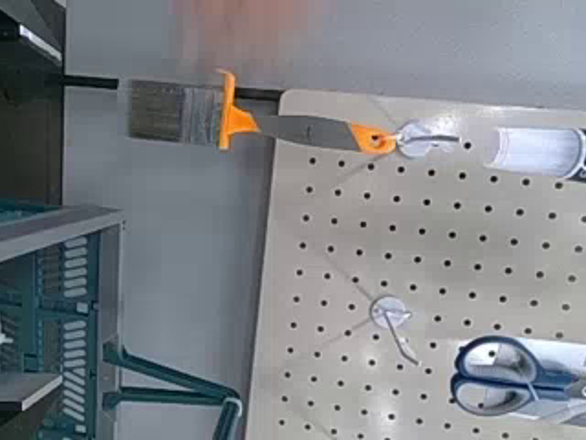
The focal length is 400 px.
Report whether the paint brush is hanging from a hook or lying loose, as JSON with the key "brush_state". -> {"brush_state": "hanging"}
Estimate the camera's range to the yellow paint brush located at [235, 114]. -> Approximately 32.8 cm
Of point [37, 129] and point [118, 321], which lies nearer to the camera? -> Point [118, 321]
What's the camera's distance to point [125, 314]? -> Approximately 47.7 cm
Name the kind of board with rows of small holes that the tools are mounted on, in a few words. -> A light-coloured pegboard
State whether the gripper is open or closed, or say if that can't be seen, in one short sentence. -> The gripper's jaws can't be clearly seen in this photo, so I can't tell whether it is open or closed.
How far off is the spot located at [30, 294] from whoever took this picture? -> Approximately 32.5 cm
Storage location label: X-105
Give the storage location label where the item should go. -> X-105
